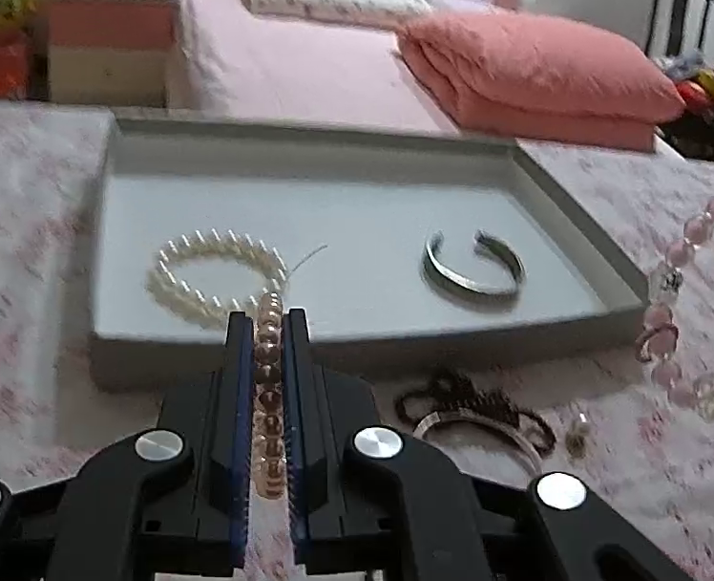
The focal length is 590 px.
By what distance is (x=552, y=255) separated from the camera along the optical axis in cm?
41.4

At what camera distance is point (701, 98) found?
2097 millimetres

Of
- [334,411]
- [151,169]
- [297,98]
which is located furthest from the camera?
[297,98]

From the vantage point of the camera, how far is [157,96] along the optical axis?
1.920m

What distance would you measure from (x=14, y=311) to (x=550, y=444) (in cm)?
27.2

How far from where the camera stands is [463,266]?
37.9cm

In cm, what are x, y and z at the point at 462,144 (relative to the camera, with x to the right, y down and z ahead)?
(8.7, -11.5, 46.4)

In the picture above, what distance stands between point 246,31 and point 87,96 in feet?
2.287

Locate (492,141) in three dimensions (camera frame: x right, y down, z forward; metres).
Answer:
(0.115, -0.119, 0.472)

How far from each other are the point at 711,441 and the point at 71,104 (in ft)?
6.911

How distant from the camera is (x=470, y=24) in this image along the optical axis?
1400 mm

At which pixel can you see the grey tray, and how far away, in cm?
(365, 345), 26.3 cm

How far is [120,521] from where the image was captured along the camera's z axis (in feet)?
0.211

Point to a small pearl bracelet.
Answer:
[269,383]

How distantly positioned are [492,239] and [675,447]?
187mm

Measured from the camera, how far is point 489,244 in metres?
0.397

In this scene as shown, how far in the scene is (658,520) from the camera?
252 millimetres

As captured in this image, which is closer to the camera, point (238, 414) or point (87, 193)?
point (238, 414)

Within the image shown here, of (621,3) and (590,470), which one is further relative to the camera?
(621,3)
